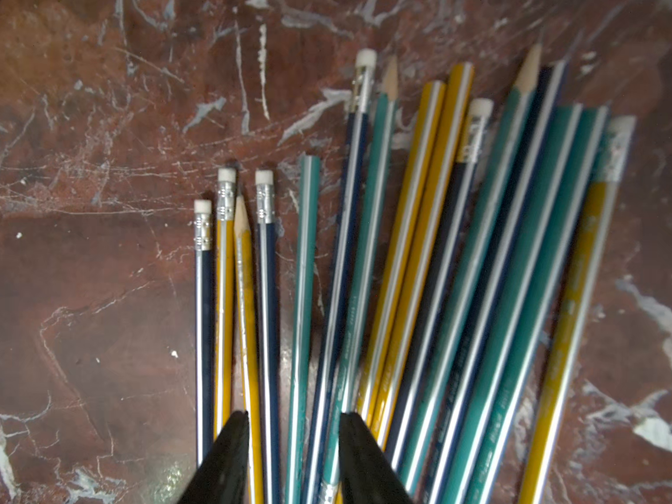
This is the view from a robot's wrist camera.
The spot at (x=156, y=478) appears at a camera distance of 14.6cm.
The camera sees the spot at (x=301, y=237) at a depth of 12.0cm.
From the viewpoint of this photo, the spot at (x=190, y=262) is 12.7cm away.
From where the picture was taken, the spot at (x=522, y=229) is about 11.5cm away.
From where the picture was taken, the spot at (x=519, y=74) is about 10.9cm away.
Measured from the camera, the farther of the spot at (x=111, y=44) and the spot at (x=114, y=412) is the spot at (x=114, y=412).
